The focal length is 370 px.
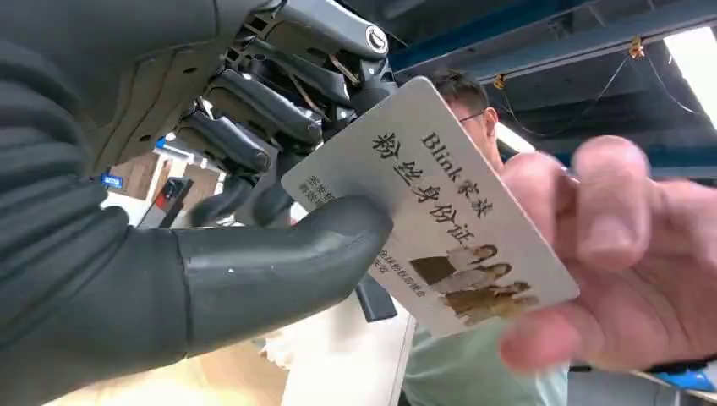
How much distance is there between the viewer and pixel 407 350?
0.61 m

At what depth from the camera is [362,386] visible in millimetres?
565

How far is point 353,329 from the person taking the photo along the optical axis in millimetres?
552

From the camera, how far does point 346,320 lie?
0.54 metres

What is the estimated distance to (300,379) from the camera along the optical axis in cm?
50.8

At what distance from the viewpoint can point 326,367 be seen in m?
0.53

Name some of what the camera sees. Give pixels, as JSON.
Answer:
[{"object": "card", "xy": [431, 212]}]
